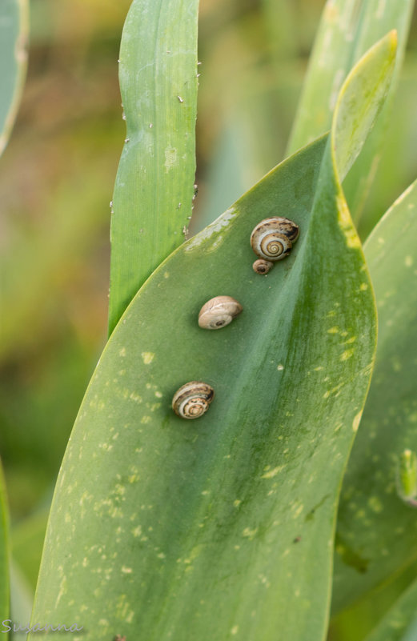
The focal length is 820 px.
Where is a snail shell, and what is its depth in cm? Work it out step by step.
Location: (274, 238)
Edges: (254, 251), (295, 224)
Size in the image = √((295 - 254)² + (251 - 224)²) = 49 px
Actual size ≈ 1.3 cm
Distance from the camera = focal length × actual size / size in the image = 820 × 1.3 / 49 = 21.8 cm
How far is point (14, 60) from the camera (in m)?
0.276
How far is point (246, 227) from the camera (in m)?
0.222
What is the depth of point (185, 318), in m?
0.225
